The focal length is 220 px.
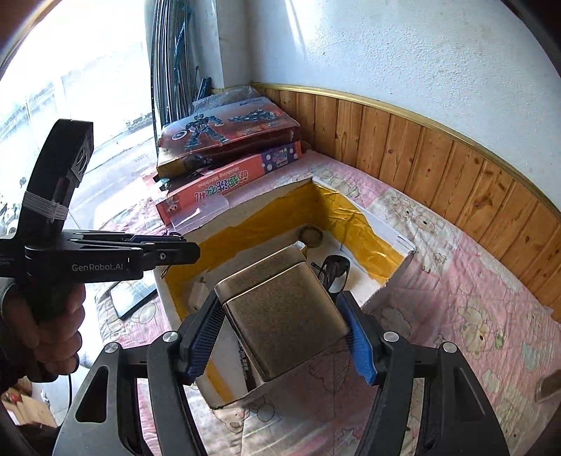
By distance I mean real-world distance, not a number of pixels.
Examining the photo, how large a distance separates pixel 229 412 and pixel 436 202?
0.646m

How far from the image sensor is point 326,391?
23.4 centimetres

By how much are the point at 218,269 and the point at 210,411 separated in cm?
23.4

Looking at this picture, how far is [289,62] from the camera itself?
57.3 cm

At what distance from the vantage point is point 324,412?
212mm

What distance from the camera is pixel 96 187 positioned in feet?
6.683

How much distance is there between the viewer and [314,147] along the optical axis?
28.44 inches

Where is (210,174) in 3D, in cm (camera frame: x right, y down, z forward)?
(-17.5, -16.3, 51.2)

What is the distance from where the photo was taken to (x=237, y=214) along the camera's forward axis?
323 millimetres

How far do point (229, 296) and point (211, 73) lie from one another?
0.993 meters

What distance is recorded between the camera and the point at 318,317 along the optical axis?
87 mm

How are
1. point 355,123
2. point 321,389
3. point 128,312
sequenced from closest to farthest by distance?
point 321,389, point 128,312, point 355,123

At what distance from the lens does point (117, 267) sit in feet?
0.293

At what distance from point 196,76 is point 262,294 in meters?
1.120

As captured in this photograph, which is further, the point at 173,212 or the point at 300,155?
the point at 300,155

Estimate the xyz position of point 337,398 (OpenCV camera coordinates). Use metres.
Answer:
(0.079, 0.217, 0.225)

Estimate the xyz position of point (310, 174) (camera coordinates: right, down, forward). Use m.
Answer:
(0.091, -0.183, 0.597)

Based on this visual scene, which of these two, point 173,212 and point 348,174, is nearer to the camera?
point 173,212

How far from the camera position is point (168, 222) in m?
0.470

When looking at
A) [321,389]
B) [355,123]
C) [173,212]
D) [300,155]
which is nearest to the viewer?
[321,389]

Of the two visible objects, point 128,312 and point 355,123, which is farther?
point 355,123

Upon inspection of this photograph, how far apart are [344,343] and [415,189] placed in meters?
0.463

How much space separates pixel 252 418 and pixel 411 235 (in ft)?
1.537
